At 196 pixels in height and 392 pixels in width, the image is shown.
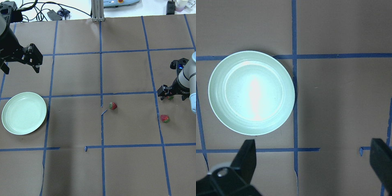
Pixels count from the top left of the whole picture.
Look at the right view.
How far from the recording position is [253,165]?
0.460ft

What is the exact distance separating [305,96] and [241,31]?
20.7cm

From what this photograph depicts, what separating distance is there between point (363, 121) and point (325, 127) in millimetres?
96

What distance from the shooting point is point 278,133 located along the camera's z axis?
1.598 feet

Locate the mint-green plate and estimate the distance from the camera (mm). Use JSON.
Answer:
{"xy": [251, 92], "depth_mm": 457}

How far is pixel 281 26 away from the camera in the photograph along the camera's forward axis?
0.425 metres

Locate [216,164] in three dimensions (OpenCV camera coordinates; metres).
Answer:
(-0.206, 0.177, 0.511)

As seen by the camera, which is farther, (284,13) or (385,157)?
(284,13)

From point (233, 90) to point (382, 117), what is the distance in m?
0.373

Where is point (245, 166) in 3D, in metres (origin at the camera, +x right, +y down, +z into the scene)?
(-0.030, 0.043, 0.121)

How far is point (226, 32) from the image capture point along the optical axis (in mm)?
430

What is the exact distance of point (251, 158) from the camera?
0.135 meters

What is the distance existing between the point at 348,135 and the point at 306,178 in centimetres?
16.5

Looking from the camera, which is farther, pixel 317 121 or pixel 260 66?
pixel 317 121

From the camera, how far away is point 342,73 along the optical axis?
1.470 ft

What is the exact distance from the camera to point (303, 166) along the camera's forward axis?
1.670 ft

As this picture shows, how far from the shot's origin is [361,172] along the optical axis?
0.512 metres
